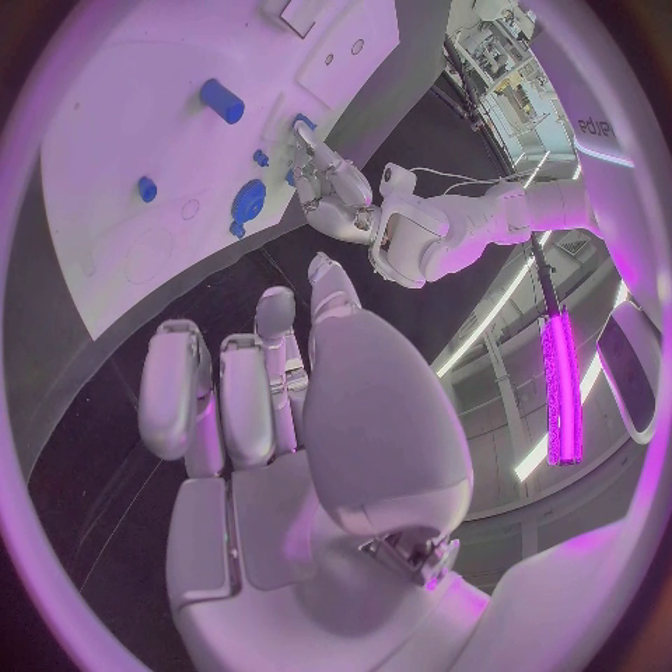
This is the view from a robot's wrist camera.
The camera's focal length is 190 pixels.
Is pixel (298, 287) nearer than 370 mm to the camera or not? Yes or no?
No.
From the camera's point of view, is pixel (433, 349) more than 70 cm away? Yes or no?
Yes.
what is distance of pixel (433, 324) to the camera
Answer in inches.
45.4
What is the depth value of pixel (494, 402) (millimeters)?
1930
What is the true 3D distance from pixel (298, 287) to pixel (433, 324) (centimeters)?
89.6
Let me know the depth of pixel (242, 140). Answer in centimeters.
15.2
